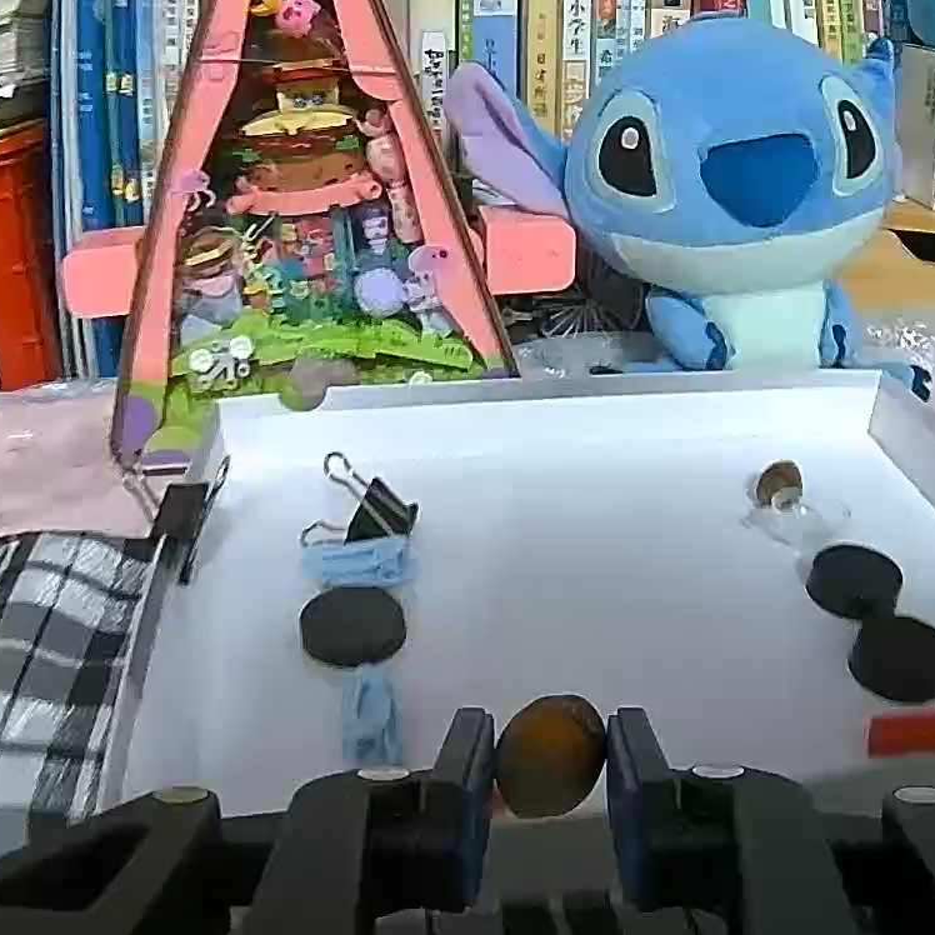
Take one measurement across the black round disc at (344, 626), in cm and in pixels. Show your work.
Actual span: about 3.4 cm
Edge pixels: (300, 626), (405, 626)
Span in the image = 405 - 300 = 105 px
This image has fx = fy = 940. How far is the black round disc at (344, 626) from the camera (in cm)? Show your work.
Distance from the camera = focal length * actual span / span in the image = 940 * 3.4 / 105 = 30.4 cm
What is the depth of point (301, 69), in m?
0.33
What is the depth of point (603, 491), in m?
0.37
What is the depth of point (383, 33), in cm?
30.7
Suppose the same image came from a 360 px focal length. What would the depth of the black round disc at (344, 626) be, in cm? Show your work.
Distance from the camera = focal length * actual span / span in the image = 360 * 3.4 / 105 = 11.7 cm
